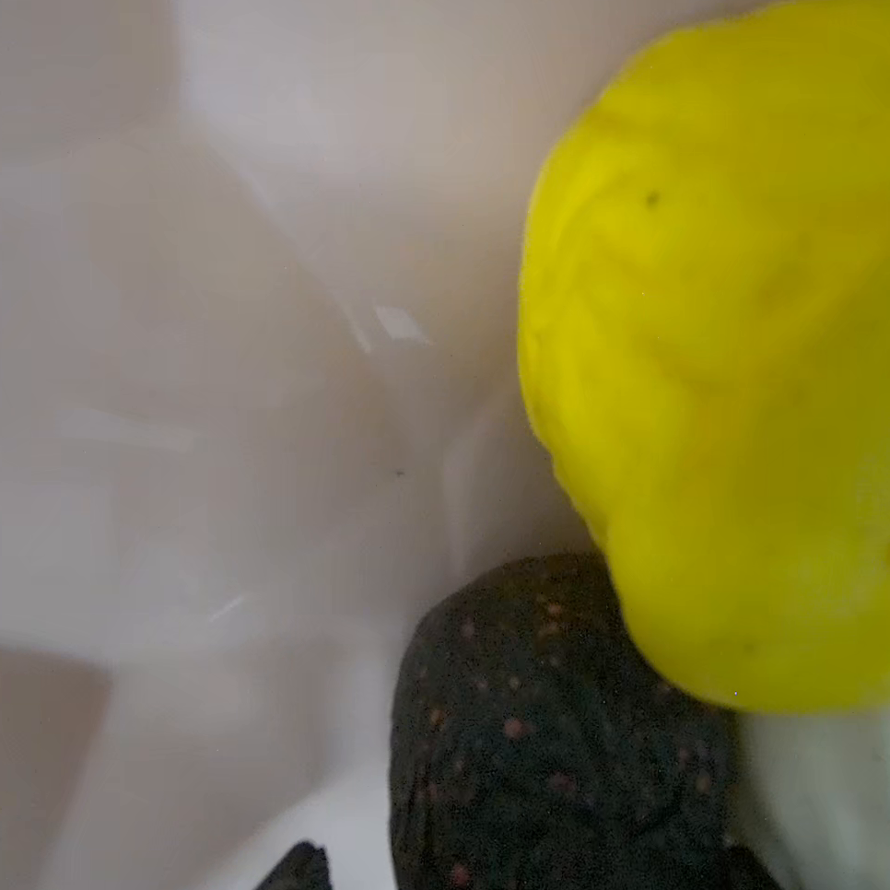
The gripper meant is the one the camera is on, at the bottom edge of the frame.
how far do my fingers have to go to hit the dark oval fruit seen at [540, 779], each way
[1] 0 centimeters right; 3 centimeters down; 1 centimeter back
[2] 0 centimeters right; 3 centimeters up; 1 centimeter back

[2] 0 centimeters right; 3 centimeters up; 1 centimeter back

